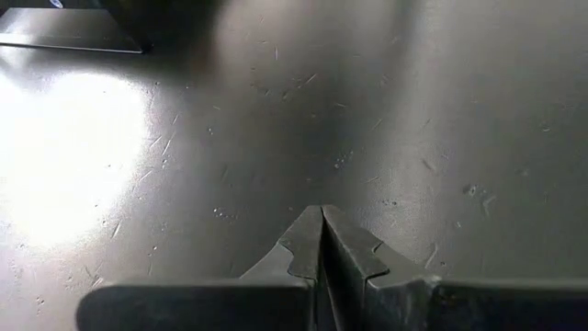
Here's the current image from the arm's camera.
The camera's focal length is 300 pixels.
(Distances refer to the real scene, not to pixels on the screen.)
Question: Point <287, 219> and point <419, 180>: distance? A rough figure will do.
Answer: 2 inches.

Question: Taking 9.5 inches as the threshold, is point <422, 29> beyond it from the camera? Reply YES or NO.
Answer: NO.

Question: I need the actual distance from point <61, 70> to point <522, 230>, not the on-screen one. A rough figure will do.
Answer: 11 inches.

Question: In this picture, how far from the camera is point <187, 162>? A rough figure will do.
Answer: 6 inches.

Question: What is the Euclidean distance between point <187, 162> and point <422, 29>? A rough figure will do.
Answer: 6 inches.

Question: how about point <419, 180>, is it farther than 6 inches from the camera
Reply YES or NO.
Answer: NO.

